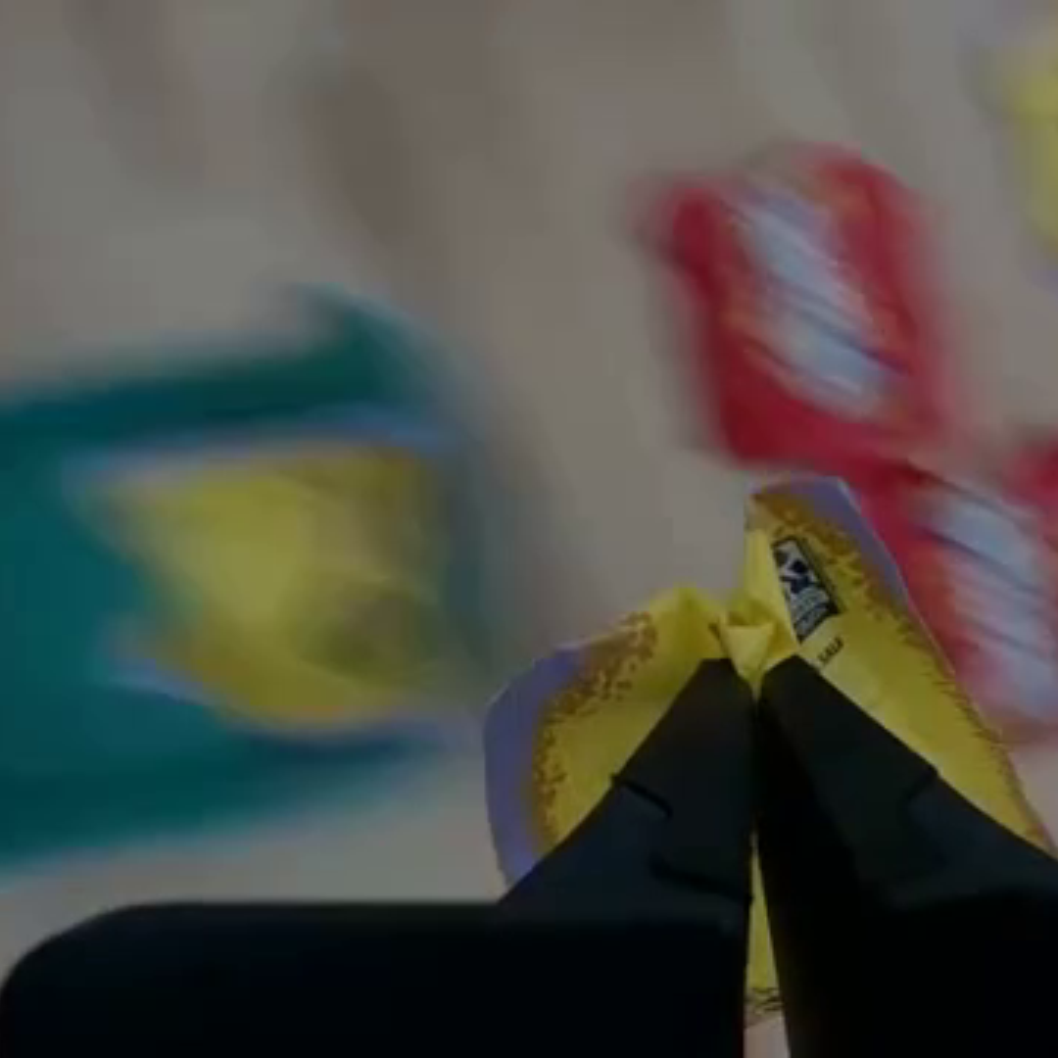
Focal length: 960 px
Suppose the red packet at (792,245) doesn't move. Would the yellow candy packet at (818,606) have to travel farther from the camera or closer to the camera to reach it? farther
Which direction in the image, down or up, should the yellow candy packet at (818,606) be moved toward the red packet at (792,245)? up
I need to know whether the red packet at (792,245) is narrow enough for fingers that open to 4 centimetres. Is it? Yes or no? no
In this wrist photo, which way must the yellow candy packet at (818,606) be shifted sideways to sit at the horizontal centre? left
